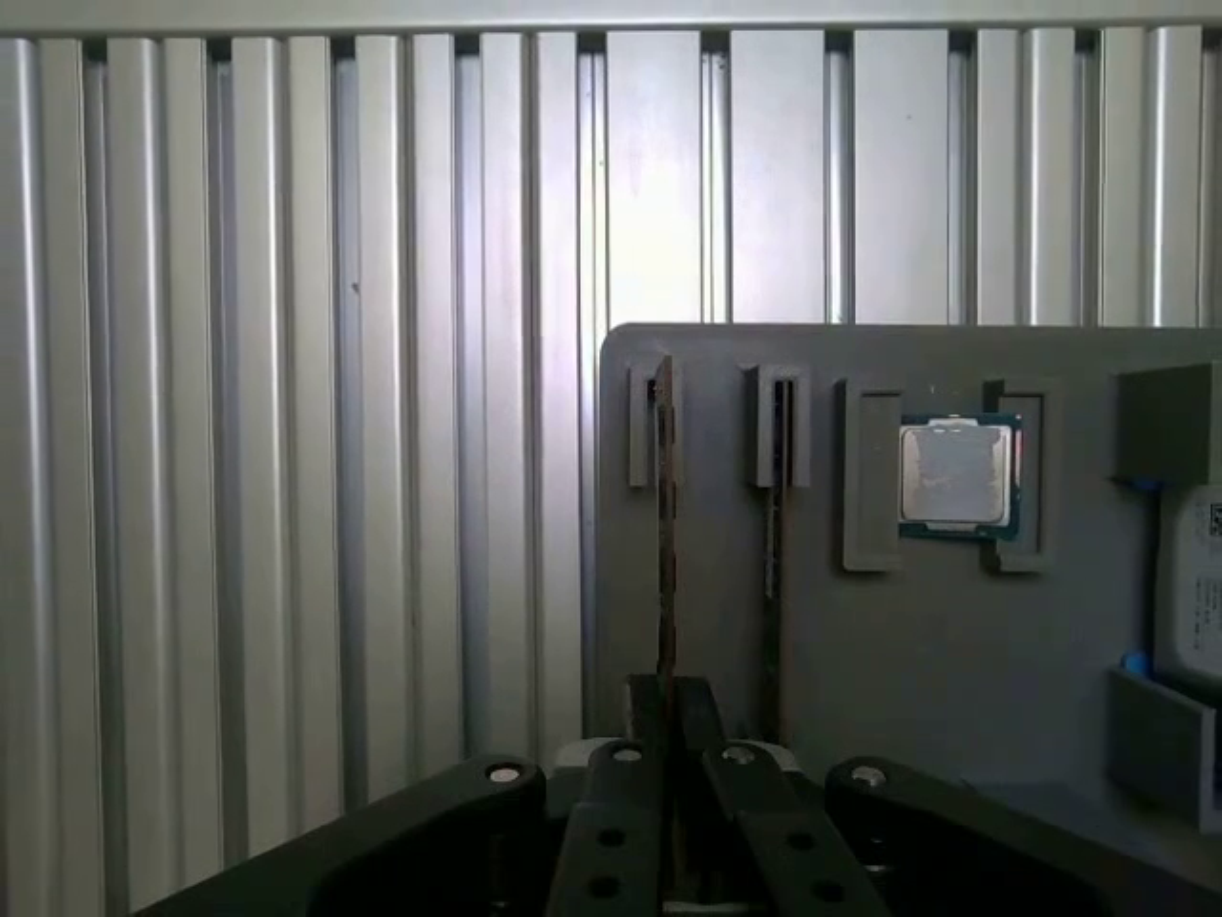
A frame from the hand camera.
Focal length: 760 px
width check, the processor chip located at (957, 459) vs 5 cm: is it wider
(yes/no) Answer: no
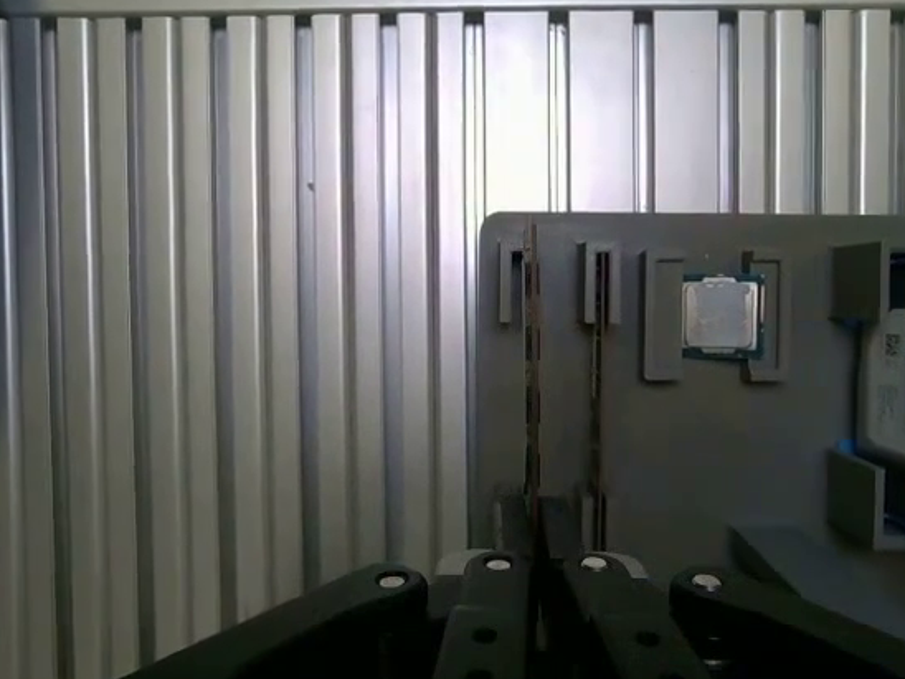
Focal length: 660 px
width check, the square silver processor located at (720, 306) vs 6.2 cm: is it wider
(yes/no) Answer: no
